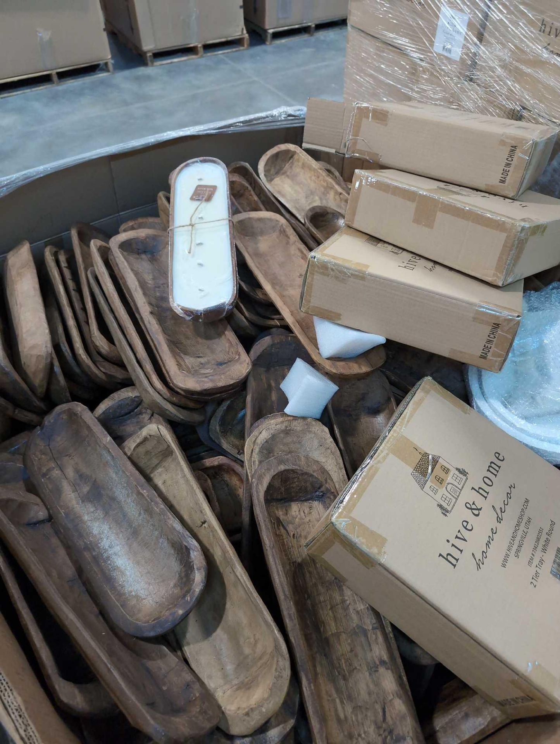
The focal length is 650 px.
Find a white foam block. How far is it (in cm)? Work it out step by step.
Pixel: (343, 340)
Edge pixels: (316, 335), (384, 343)
Size in the image = √((384 − 316)² + (343 − 335)²) = 68 px
Real size ≈ 11.0 cm
Depth = focal length × real size / size in the image = 650 × 11.0 / 68 = 105.1 cm
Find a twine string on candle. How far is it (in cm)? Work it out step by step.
Pixel: (192, 224)
Edge pixels: (168, 232), (231, 217)
Size in the image = √((231 − 168)² + (232 − 217)²) = 65 px
Real size ≈ 12.8 cm
Depth = focal length × real size / size in the image = 650 × 12.8 / 65 = 128.0 cm
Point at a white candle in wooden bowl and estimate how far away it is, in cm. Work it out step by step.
Pixel: (201, 241)
Edge pixels: (199, 159), (204, 320)
Size in the image = √((204 − 199)² + (320 − 159)²) = 161 px
Real size ≈ 30.9 cm
Depth = focal length × real size / size in the image = 650 × 30.9 / 161 = 124.8 cm
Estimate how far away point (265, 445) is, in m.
1.089
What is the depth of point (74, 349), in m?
1.206
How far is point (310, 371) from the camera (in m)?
1.104
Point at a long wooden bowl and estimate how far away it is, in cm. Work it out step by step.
Pixel: (225, 597)
Edge pixels: (154, 423), (263, 722)
Size in the image = √((263 − 154)² + (722 − 423)²) = 318 px
Real size ≈ 48.4 cm
Depth = focal length × real size / size in the image = 650 × 48.4 / 318 = 98.9 cm
